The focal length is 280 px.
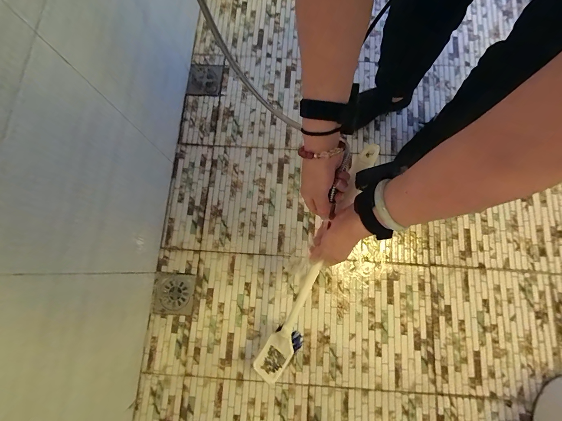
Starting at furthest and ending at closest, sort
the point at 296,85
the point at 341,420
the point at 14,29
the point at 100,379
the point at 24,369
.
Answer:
the point at 296,85 → the point at 341,420 → the point at 100,379 → the point at 24,369 → the point at 14,29

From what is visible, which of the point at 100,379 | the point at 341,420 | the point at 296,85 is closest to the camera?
the point at 100,379

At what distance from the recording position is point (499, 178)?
0.240 metres

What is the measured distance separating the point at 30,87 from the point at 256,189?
49.7 cm

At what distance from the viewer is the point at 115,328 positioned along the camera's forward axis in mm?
562

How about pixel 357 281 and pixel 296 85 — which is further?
pixel 296 85

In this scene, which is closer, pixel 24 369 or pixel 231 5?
pixel 24 369

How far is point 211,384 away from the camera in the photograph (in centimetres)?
67.5

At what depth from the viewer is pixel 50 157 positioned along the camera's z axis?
0.380 meters

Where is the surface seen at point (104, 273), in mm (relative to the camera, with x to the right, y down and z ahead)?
(-333, 120, 525)

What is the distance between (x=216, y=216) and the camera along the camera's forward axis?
75.9 centimetres

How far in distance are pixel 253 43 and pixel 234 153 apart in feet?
1.203

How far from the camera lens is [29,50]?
35.2cm

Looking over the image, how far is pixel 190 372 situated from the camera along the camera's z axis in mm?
681

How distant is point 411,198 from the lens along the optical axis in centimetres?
31.1

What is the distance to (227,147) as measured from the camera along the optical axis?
80.2cm

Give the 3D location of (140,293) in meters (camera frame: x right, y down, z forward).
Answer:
(-0.336, 0.198, 0.664)

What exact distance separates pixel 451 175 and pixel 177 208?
67.1cm

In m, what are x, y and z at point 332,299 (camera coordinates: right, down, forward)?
(0.132, 0.226, 0.709)

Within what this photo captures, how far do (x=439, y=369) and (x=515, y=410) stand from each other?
193 millimetres

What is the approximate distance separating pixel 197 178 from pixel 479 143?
2.211 feet

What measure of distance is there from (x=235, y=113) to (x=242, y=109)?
0.024 m

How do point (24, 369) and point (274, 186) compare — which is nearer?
point (24, 369)
